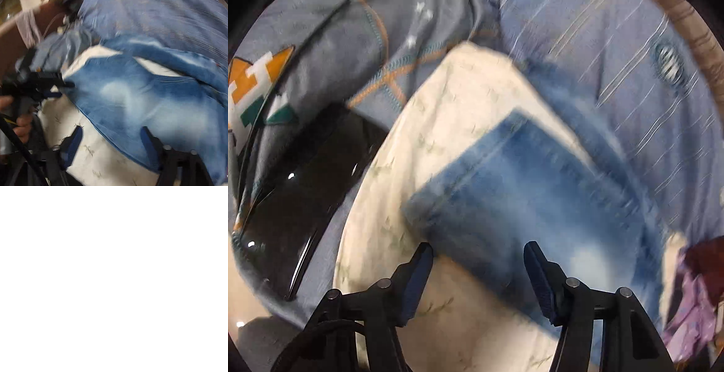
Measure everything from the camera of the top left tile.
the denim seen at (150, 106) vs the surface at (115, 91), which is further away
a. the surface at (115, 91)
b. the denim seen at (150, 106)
a.
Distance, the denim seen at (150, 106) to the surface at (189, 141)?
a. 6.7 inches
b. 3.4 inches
b.
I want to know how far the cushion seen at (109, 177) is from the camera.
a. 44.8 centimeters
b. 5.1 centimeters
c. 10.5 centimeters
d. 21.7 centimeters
c.
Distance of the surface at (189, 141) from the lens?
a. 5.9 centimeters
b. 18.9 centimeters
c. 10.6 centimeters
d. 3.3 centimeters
c.
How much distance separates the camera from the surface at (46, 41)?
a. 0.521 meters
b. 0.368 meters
b.
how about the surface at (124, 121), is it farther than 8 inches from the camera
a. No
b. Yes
a.
